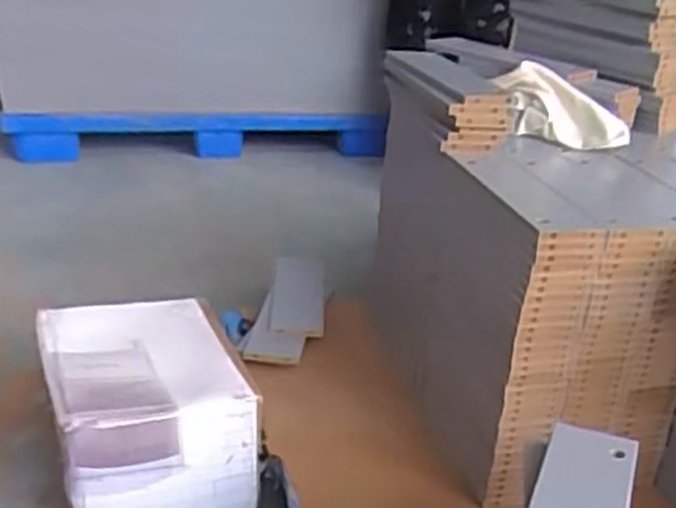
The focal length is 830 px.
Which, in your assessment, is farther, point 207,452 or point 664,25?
point 664,25

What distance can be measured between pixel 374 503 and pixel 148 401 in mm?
304

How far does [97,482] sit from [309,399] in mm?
363

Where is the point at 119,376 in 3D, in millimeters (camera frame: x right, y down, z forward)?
(-264, 151, 1044)

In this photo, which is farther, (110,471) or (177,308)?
(177,308)

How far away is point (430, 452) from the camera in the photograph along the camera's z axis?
1.122 metres

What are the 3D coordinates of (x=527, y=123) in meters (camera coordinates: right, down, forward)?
(0.256, -0.175, 1.123)

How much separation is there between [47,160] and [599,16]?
1565 mm

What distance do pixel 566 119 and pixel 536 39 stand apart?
0.870 feet

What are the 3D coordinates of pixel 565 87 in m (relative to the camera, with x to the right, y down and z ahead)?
(0.300, -0.220, 1.097)

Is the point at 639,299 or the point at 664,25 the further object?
the point at 664,25

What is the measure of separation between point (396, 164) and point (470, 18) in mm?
1041

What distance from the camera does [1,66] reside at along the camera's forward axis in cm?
224.0

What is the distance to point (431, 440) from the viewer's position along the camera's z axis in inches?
45.21

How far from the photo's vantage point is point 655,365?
928mm

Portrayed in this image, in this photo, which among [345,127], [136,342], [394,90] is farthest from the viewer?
[345,127]

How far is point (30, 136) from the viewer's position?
2.243 m

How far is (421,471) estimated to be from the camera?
1069mm

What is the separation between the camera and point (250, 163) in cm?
239.0

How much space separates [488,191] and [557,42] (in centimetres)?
41.8

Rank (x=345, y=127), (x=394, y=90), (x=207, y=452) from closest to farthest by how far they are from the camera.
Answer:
(x=207, y=452), (x=394, y=90), (x=345, y=127)

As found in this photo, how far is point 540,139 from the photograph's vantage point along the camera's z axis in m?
1.125

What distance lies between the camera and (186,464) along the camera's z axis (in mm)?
994
